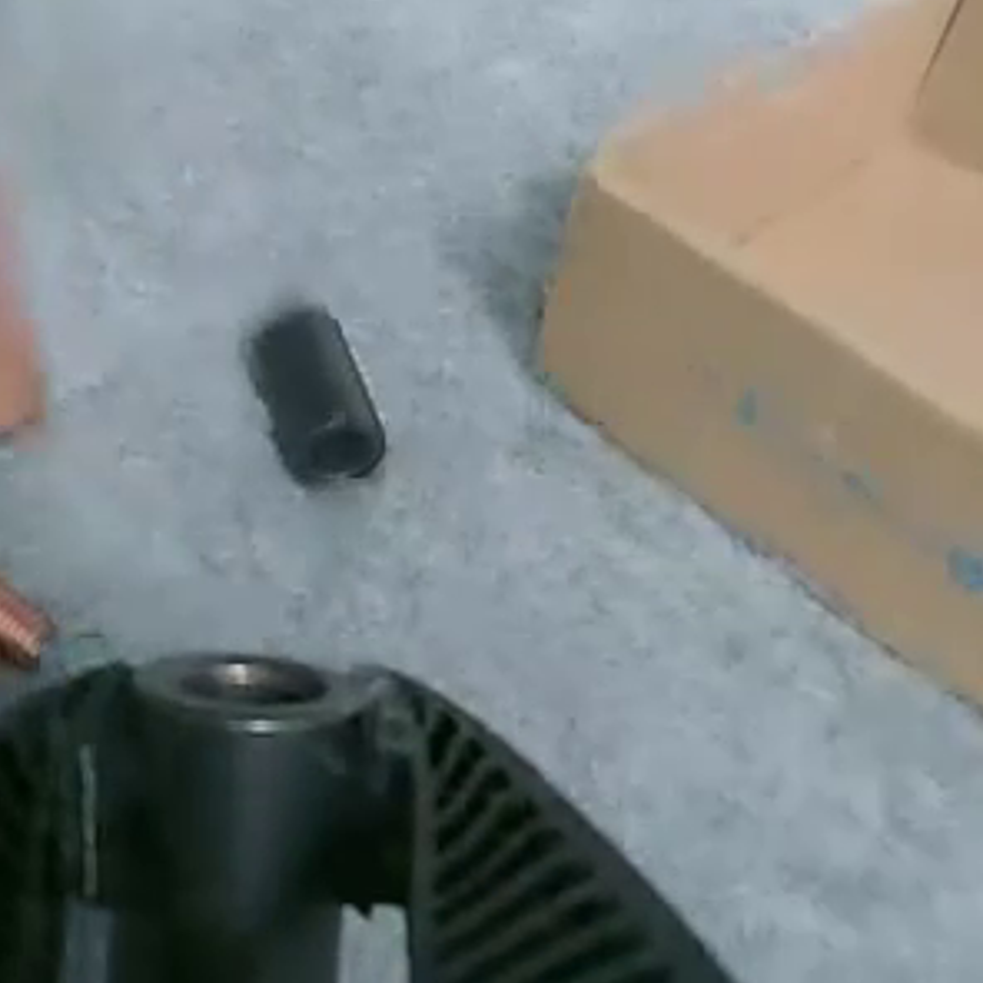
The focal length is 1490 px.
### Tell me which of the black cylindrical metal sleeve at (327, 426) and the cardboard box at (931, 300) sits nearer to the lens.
The black cylindrical metal sleeve.

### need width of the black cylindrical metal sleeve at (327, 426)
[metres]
Roughly 0.018 metres.

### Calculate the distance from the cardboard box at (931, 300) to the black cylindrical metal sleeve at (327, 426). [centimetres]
Roughly 15.0 centimetres.

